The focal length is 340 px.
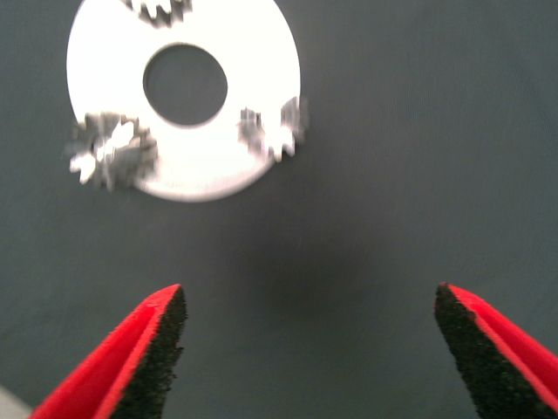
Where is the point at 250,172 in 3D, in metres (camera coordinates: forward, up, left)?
(0.210, 0.027, 0.019)

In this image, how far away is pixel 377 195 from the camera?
8.93 inches

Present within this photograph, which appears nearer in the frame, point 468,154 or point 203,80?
point 203,80

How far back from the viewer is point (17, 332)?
0.243 m

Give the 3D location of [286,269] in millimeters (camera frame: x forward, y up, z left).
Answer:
(239, -38, -3)

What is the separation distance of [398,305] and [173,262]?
0.547 ft

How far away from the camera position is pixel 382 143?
0.217 metres

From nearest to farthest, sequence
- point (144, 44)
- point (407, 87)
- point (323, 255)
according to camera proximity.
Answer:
1. point (144, 44)
2. point (407, 87)
3. point (323, 255)

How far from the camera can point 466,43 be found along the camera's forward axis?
20.4cm

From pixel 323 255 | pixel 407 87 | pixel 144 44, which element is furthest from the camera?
pixel 323 255

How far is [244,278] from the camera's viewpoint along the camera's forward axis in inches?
9.38

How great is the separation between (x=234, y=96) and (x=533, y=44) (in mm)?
188

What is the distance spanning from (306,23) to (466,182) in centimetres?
14.7

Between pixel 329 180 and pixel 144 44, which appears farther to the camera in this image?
pixel 329 180

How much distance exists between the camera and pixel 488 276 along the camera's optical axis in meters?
0.249

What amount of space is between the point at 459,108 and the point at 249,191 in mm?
146

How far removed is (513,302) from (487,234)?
0.211ft

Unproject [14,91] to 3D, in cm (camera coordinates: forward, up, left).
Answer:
(19.5, 7.3, 15.7)

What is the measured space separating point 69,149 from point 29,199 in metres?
0.044

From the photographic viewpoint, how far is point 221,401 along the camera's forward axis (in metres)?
0.272

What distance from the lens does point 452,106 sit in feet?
0.701

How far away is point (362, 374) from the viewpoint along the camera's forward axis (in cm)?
26.7

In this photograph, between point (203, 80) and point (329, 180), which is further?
point (329, 180)
